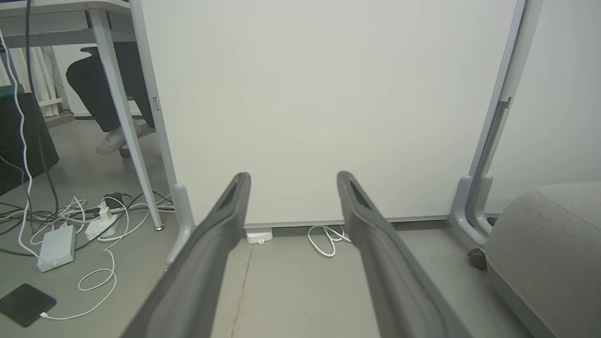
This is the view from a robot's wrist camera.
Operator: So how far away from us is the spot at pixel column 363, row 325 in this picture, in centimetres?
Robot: Its depth is about 55.6 cm.
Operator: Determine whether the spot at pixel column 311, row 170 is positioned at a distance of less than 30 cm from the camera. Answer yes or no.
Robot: no
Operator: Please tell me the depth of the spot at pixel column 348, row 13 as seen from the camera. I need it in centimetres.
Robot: Approximately 55.9 cm.
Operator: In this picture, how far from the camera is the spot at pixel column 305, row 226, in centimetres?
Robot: About 89.5 cm from the camera.
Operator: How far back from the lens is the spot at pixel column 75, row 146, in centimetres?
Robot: About 186.7 cm.
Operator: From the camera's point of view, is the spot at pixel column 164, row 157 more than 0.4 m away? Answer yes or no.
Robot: yes
